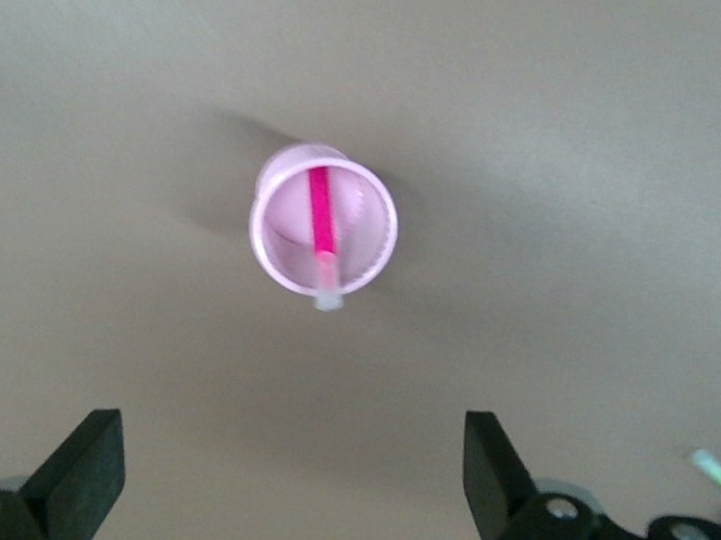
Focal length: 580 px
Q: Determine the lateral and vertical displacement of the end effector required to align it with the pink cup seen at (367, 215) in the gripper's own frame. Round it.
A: Go 4 centimetres to the right and 5 centimetres up.
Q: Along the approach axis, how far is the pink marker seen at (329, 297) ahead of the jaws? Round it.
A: 20 centimetres from the fingertips.
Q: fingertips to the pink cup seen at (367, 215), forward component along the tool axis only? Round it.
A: I'd say 27 centimetres.
